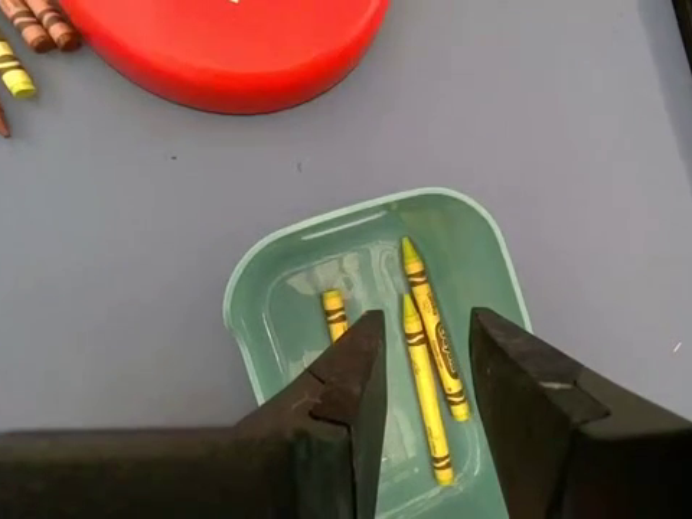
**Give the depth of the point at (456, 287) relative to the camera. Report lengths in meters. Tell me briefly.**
Depth: 0.208 m.

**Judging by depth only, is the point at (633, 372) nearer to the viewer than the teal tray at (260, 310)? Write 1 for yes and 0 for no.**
0

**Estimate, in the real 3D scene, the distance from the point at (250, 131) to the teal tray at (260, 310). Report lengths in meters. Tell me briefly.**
About 0.079 m.

